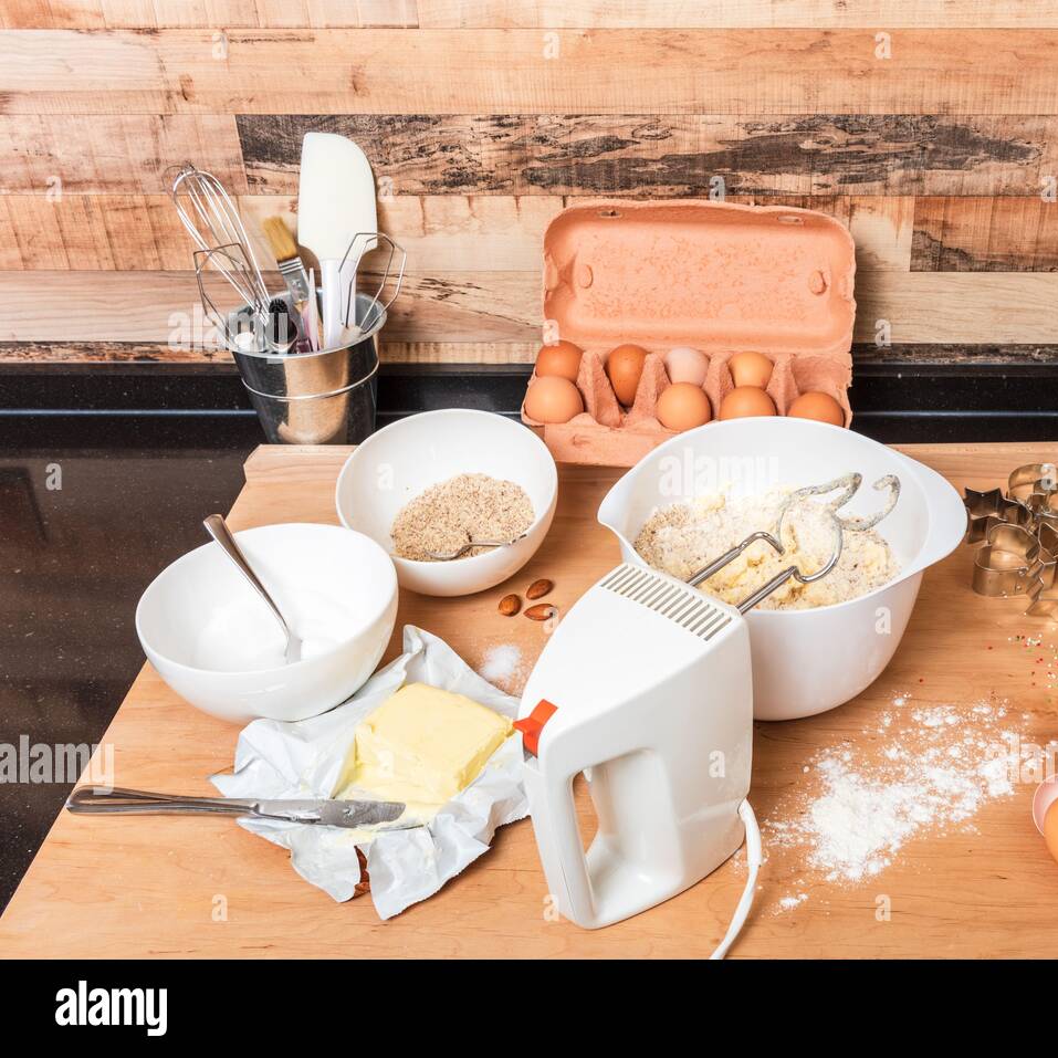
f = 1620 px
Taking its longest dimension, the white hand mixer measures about twenty-seven centimetres.
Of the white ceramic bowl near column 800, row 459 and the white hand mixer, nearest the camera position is the white hand mixer.
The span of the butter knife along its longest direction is twenty centimetres.
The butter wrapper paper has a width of eighteen centimetres.
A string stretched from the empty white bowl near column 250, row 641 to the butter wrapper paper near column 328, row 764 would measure fourteen centimetres.
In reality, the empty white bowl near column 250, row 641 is seventeen centimetres wide.
